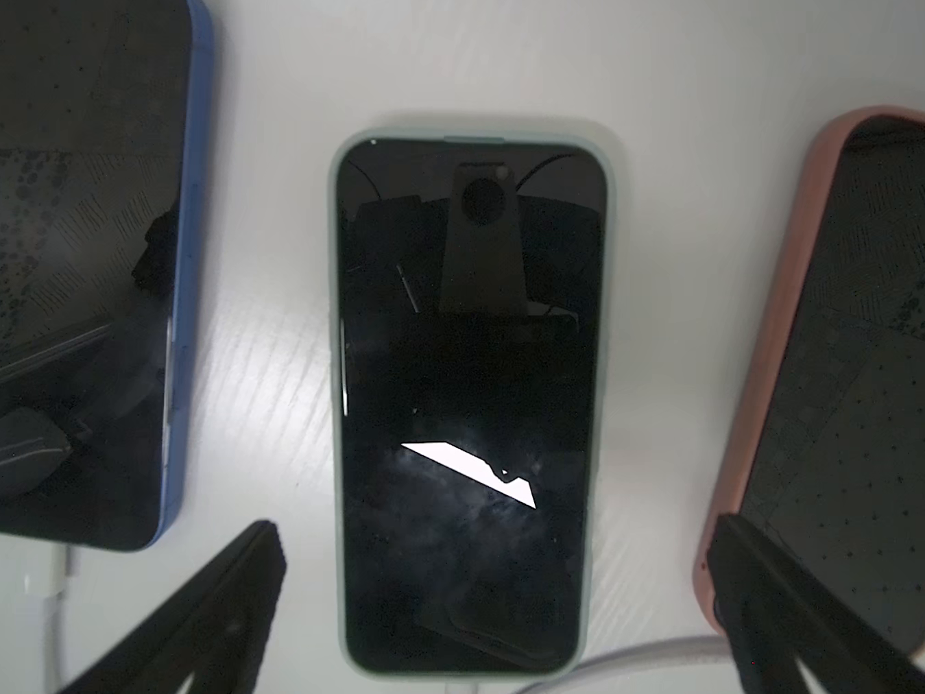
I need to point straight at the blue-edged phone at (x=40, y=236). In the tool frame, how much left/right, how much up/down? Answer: Left 12 centimetres / up 4 centimetres
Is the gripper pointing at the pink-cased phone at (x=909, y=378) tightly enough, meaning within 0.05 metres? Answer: No
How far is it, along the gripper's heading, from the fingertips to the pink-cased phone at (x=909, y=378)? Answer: Roughly 4 centimetres
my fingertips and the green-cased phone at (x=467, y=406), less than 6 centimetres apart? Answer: Yes
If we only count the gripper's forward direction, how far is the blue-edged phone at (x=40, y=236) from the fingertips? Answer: Roughly 5 centimetres
